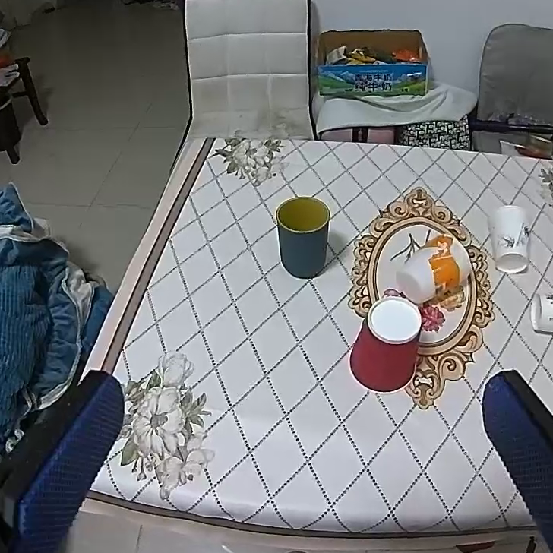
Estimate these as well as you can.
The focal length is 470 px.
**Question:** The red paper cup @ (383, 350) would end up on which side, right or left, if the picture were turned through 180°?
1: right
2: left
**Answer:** 2: left

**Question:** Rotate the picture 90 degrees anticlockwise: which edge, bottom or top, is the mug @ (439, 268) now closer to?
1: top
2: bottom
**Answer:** 1: top

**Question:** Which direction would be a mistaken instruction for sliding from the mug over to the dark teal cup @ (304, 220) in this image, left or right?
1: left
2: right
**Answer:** 2: right

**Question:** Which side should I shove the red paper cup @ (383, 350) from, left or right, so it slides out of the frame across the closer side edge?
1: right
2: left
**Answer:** 2: left

